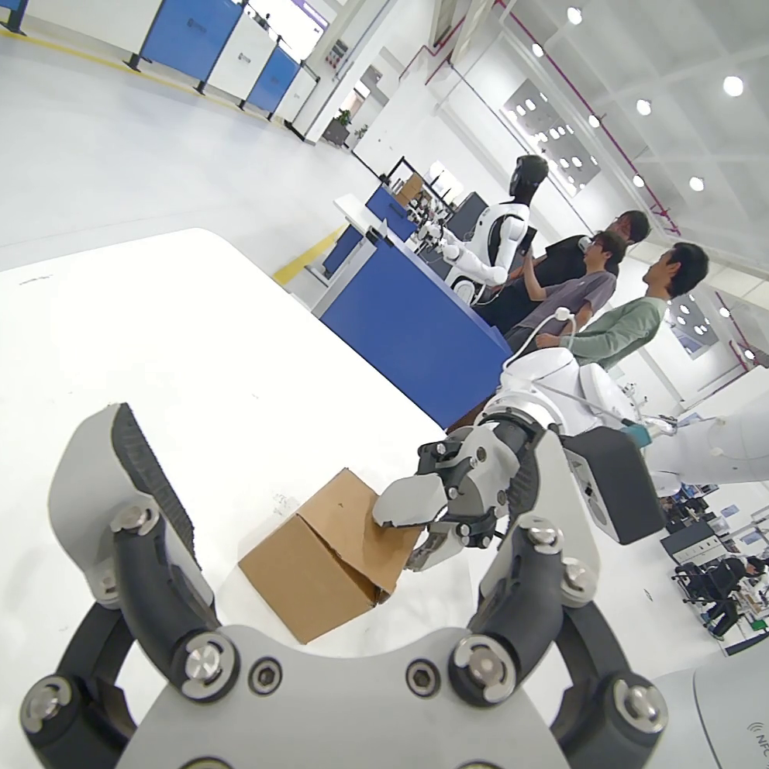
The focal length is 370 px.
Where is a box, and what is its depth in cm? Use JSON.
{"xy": [329, 563], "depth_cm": 24.5}
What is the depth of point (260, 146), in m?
4.279
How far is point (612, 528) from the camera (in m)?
0.218
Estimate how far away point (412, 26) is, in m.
5.365
